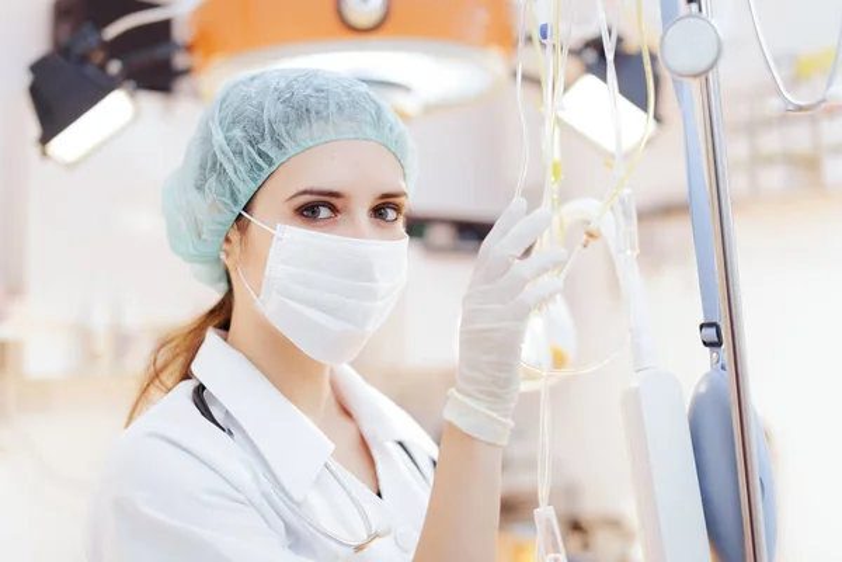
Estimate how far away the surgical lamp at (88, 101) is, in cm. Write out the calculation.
Edges: (47, 53), (96, 147)
True size ≈ 19.4 cm
Size in pixels = √((96 − 47)² + (147 − 53)²) = 106 px
Focal length ≈ 790 px
Depth = focal length × true size ÷ size in pixels = 790 × 19.4 ÷ 106 = 144.6 cm
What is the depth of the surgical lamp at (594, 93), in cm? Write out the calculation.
Edges: (638, 52), (601, 149)
True size ≈ 15.3 cm
Size in pixels = √((638 − 601)² + (149 − 52)²) = 104 px
Depth = focal length × true size ÷ size in pixels = 790 × 15.3 ÷ 104 = 116.2 cm
